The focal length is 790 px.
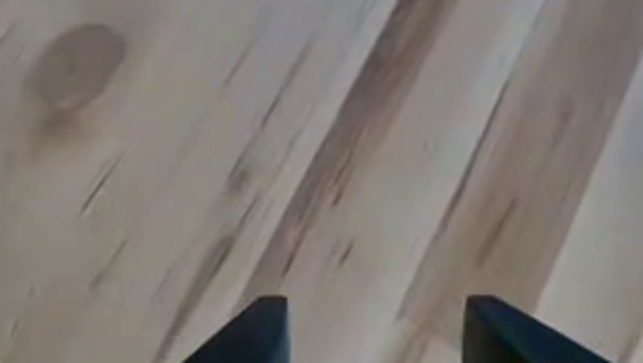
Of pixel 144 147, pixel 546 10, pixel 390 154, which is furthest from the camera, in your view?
pixel 546 10

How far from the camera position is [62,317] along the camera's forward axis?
191 millimetres

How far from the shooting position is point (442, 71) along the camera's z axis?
0.241 meters

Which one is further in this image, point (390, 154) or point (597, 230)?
point (597, 230)

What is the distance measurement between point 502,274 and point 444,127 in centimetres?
4.9

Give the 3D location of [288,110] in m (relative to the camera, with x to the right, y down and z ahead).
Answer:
(-0.009, -0.020, 0.219)

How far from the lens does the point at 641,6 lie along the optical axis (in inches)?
10.96

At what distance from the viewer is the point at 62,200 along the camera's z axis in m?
0.192

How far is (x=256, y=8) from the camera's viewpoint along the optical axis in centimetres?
21.7

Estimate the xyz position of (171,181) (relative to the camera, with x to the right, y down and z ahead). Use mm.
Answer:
(-39, 0, 204)

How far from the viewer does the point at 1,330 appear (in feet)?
0.606

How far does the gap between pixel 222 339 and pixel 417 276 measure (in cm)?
14.9

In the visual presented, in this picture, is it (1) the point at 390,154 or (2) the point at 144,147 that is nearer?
(2) the point at 144,147

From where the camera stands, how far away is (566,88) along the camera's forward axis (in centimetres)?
26.2

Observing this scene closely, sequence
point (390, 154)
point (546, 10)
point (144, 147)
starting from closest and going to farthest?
point (144, 147) < point (390, 154) < point (546, 10)

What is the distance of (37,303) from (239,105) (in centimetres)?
7.2

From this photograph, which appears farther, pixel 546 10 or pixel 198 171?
pixel 546 10

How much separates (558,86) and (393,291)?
0.297 ft

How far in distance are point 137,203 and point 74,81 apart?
3.4cm

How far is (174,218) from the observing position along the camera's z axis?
0.668ft

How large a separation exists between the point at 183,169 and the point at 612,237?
5.83 inches

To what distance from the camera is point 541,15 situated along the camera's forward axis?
0.259m

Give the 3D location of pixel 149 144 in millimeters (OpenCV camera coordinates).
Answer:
(-44, -9, 202)
